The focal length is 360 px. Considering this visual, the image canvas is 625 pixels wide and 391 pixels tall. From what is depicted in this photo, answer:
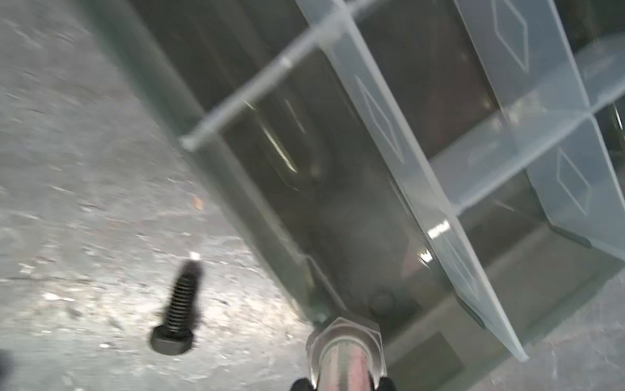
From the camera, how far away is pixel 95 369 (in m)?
0.182

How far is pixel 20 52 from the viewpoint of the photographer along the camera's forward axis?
15.3 cm

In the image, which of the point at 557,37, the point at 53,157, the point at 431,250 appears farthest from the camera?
the point at 431,250

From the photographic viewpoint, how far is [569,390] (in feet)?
0.722

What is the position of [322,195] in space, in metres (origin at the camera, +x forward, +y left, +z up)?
(0.175, -0.006, 0.000)

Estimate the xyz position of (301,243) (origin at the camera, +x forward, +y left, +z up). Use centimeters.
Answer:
(17.9, 0.5, -2.2)

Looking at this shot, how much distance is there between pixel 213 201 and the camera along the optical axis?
0.172 m

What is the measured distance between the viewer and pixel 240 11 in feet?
0.513

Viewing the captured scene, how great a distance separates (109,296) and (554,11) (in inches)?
8.33

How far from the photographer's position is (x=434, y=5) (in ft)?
0.536

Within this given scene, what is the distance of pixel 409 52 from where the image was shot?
0.166 meters

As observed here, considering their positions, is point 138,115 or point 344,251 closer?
point 138,115

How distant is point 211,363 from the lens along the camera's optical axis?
0.187m

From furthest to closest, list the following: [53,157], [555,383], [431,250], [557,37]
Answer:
[555,383] > [431,250] > [53,157] > [557,37]

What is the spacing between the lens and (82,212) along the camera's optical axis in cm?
16.7

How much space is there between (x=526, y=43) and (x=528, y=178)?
7.8 cm

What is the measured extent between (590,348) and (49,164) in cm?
31.6

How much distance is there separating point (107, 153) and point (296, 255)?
9.3 centimetres

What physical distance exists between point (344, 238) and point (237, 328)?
70 mm

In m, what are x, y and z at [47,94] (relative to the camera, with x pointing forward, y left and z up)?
(0.157, 0.107, 0.039)

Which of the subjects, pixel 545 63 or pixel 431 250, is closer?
pixel 545 63

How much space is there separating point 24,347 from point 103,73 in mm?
123
